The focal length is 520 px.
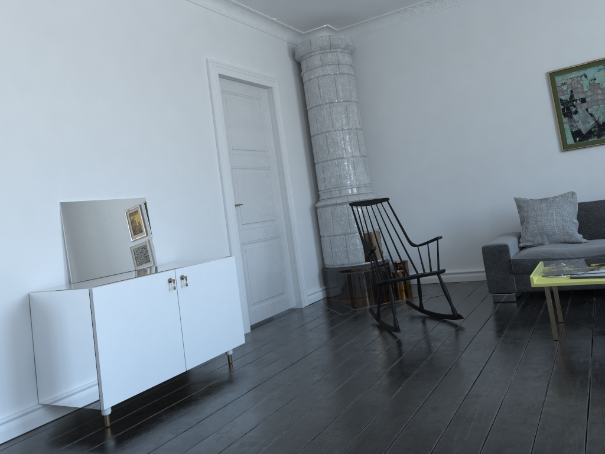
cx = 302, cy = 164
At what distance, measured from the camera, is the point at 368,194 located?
226 inches

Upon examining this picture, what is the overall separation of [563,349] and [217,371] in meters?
2.14

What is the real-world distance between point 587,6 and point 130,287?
4865mm

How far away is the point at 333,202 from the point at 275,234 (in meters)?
0.77

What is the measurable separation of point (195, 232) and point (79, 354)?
1603 millimetres

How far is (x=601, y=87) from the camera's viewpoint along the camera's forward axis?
500 centimetres

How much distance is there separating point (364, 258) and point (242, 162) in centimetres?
170

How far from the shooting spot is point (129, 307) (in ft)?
9.42

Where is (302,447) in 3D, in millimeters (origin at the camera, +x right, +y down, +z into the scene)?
(1, 1180, 2176)

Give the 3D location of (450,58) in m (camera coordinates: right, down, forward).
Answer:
(1.63, -1.17, 5.73)

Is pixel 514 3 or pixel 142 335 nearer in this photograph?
pixel 142 335

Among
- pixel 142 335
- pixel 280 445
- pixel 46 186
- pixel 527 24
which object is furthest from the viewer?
pixel 527 24

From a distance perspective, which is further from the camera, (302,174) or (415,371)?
(302,174)

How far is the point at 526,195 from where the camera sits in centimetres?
533

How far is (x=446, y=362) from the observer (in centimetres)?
300

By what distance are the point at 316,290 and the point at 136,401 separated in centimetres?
285

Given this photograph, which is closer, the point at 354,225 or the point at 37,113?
the point at 37,113

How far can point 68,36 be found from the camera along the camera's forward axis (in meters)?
3.49

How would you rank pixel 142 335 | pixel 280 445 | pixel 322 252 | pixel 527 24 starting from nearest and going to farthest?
pixel 280 445 < pixel 142 335 < pixel 527 24 < pixel 322 252

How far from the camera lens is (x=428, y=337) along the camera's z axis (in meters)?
3.60

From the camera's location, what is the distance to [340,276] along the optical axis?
5.59 metres

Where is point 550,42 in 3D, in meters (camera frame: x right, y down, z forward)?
(2.49, -1.23, 5.23)

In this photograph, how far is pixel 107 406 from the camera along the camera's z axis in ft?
8.71
